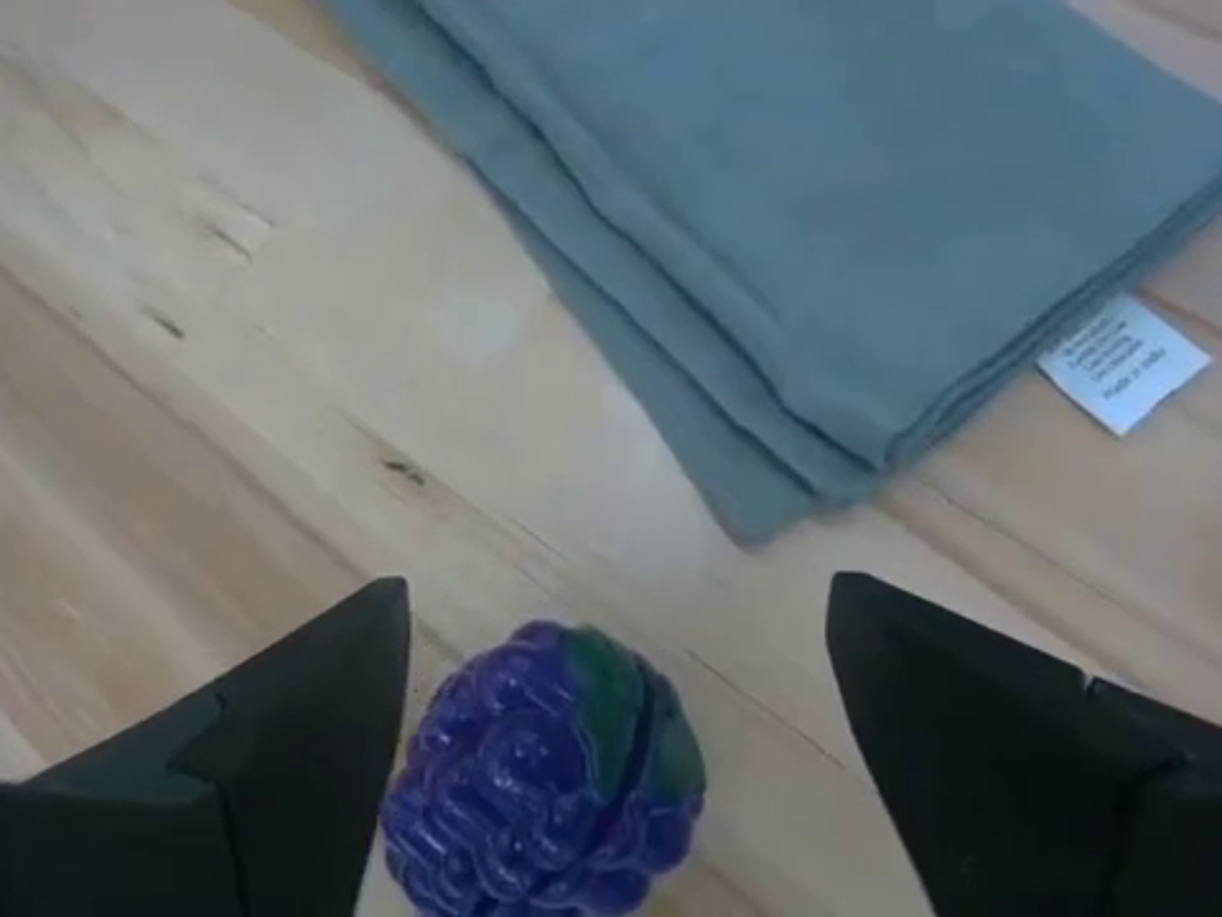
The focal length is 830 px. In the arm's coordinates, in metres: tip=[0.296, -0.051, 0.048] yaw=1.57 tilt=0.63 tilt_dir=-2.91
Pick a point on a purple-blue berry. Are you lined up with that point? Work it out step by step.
Purple-blue berry: at (546, 767)
Where the gripper would land if lowered straight down: (648, 629)
Error right in the image ≈ -0.014 m
Error up in the image ≈ -0.023 m
Image right, in the arm's axes = (cos(yaw), sin(yaw)) = (cos(1.57), sin(1.57)) = (0.001, 1.000)
Image up, in the arm's axes = (-sin(yaw), cos(yaw)) = (-1.000, 0.001)
Move = error right × image right + error up × image up = -0.014 × (0.001, 1.000) + (-0.023) × (-1.000, 0.001) = (0.023, -0.014) m
Goal = tip + move = (0.296, -0.051) + (0.023, -0.014) = (0.319, -0.065) m
Length of the move = √(0.023² + (-0.014)²) = 0.027 m
Lined up (within 0.02 m)? 0.027 ≥ 0.02, so no
